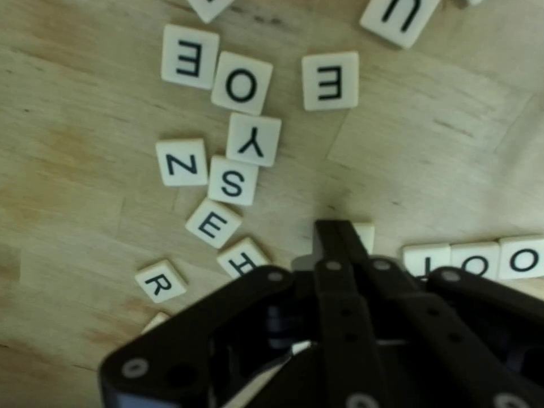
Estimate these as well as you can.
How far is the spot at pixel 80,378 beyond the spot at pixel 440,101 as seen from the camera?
About 87 mm
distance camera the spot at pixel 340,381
About 74 mm
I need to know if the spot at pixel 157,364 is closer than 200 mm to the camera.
Yes
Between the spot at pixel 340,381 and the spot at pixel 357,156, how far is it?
About 100 mm
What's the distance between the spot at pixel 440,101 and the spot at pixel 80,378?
About 233 mm
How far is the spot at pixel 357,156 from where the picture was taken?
About 159 mm
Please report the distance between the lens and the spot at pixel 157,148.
About 157 mm
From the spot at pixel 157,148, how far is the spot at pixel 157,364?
About 92 mm
